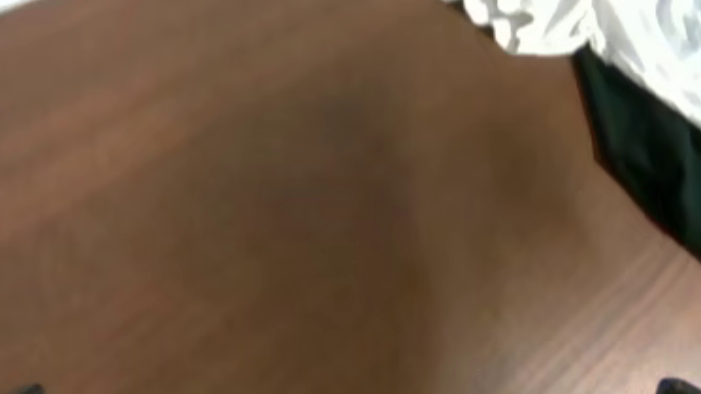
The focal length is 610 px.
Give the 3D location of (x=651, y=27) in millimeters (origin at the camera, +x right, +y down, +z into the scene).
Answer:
(252, -142, 509)

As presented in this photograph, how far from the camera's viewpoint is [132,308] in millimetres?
325

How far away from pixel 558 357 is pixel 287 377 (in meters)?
0.162

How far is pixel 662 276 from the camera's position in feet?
1.332

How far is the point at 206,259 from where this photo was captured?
34.7 centimetres

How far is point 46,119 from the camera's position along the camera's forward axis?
1.211 ft

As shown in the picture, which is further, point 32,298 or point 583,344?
point 583,344

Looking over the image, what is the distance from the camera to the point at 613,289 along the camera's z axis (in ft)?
1.289

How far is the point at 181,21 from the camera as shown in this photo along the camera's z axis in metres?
0.428

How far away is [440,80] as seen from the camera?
1.483 ft

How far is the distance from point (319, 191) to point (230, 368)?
0.121m

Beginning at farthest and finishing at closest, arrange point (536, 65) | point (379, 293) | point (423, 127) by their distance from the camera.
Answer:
point (536, 65) → point (423, 127) → point (379, 293)

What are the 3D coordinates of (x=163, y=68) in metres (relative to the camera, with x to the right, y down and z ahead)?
(-0.124, -0.085, 0.405)

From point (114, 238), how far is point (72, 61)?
131 mm

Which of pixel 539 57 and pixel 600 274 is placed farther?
pixel 539 57

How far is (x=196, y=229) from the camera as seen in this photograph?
0.354 meters

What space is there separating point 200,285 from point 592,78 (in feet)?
1.113

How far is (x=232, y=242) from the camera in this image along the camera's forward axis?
1.165 feet

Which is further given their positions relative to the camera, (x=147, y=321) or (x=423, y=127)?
(x=423, y=127)

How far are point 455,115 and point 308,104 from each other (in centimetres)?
10.6

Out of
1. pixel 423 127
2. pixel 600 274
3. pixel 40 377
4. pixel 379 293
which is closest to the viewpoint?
pixel 40 377

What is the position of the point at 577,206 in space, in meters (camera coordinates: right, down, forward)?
(0.157, 0.007, 0.420)

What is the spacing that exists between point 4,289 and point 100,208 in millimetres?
64
